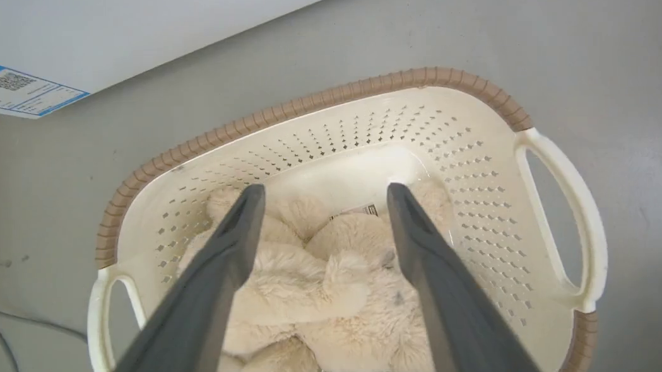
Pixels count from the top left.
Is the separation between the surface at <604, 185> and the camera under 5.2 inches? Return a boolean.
False
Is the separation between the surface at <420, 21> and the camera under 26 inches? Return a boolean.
True
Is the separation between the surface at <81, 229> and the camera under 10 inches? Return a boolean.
False
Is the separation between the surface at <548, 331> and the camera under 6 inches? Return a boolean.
False
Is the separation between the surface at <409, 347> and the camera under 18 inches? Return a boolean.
True
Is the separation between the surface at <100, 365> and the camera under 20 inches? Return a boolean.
True
